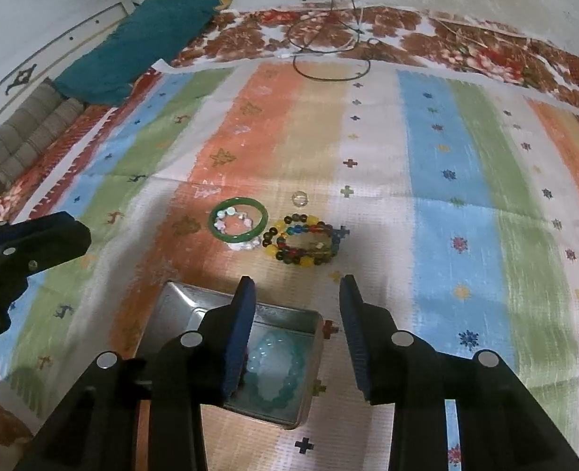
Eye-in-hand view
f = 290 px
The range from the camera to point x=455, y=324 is 24 centimetres.
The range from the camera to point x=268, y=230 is 34 centimetres.
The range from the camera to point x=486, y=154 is 37 centimetres.
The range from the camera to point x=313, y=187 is 37 centimetres.
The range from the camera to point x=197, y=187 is 39 centimetres.
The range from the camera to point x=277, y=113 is 48 centimetres.
